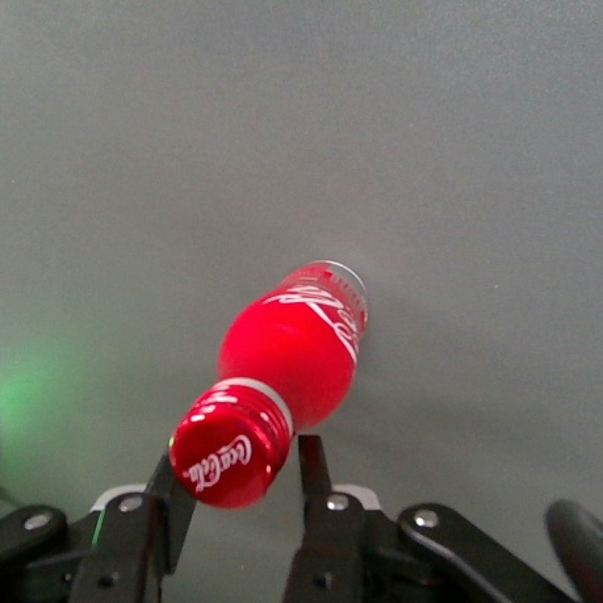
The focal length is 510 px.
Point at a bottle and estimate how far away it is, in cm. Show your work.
Position in the image: (289, 350)
Endpoints: (224, 343), (318, 421)
Apparent size = sqrt((318 - 224)^2 + (421 - 343)^2) = 122 px
Actual size ≈ 4.1 cm
Depth = focal length * actual size / apparent size = 510 * 4.1 / 122 = 17.1 cm
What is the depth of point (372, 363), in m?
0.297
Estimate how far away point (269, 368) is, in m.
0.158
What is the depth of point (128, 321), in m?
0.341
